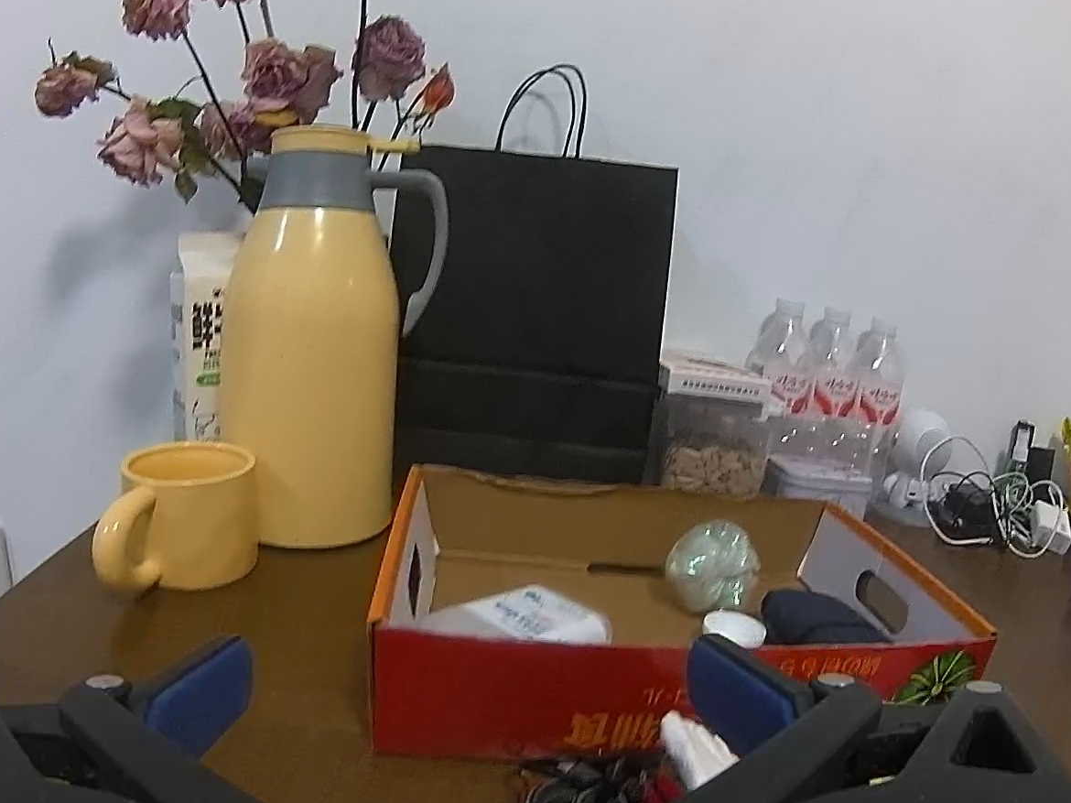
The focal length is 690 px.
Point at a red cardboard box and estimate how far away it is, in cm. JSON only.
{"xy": [539, 694], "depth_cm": 28.0}
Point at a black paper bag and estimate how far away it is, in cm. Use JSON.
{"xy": [539, 309], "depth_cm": 60.1}
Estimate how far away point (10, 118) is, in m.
0.650
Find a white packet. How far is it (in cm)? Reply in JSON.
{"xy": [522, 614], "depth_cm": 34.6}
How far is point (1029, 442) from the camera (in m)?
0.684
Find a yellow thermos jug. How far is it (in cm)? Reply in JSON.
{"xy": [311, 354], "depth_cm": 46.5}
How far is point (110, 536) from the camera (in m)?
0.361
